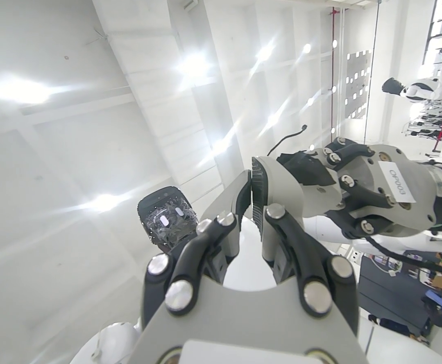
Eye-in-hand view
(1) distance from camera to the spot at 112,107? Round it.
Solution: The depth is 419 centimeters.
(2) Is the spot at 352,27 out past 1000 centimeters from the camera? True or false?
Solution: False.
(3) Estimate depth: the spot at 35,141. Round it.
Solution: 390 centimeters or so.
